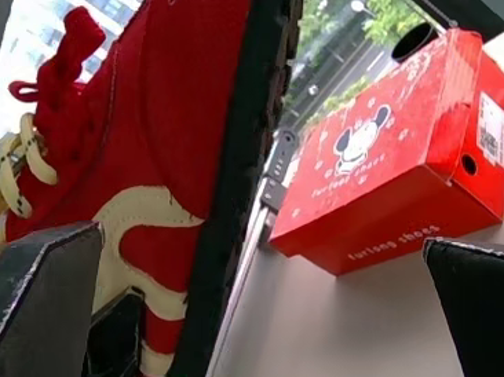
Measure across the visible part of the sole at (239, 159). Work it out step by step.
Actual span: about 1.0 cm
Endpoints: (221, 156), (263, 165)
Apparent span = sqrt((263 - 221)^2 + (165 - 156)^2) = 43 px
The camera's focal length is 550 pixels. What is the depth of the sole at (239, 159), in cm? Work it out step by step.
Distance = focal length * actual span / apparent span = 550 * 1.0 / 43 = 12.8 cm
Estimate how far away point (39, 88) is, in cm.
15.5
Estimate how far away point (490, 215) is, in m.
0.40
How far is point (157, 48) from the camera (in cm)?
13.1
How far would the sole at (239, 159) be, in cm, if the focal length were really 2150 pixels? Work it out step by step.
Distance = focal length * actual span / apparent span = 2150 * 1.0 / 43 = 50.0 cm
